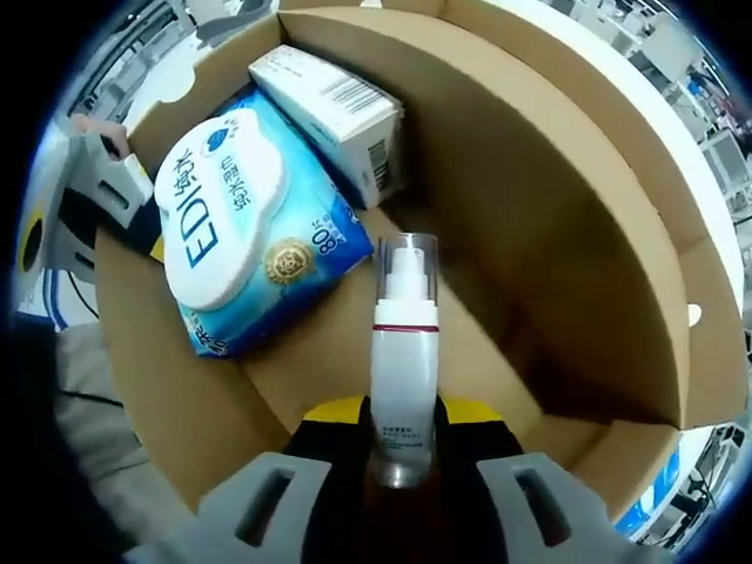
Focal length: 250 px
After mirroring the image left-to-right, would the blue-and-white soft wipes pack sit to the right or left of the white spray bottle located at (x=405, y=316)? -> right
In the camera image, is it false that the blue-and-white soft wipes pack isn't on the white spray bottle located at (x=405, y=316)'s left? -> yes
